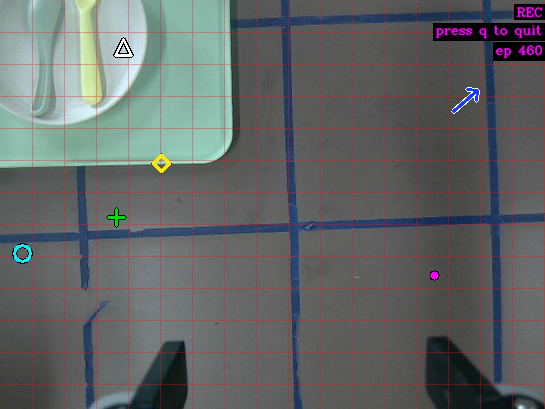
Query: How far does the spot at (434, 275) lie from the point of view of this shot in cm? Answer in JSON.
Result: {"answer_cm": 47.4}
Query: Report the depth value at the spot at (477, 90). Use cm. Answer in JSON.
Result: {"answer_cm": 46.6}
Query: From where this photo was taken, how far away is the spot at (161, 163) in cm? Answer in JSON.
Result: {"answer_cm": 44.9}
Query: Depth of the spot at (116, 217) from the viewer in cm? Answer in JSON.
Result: {"answer_cm": 46.3}
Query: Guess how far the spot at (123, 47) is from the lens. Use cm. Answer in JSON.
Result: {"answer_cm": 45.2}
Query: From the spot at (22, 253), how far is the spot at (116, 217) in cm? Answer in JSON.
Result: {"answer_cm": 11.9}
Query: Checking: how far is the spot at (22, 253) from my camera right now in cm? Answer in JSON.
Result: {"answer_cm": 46.3}
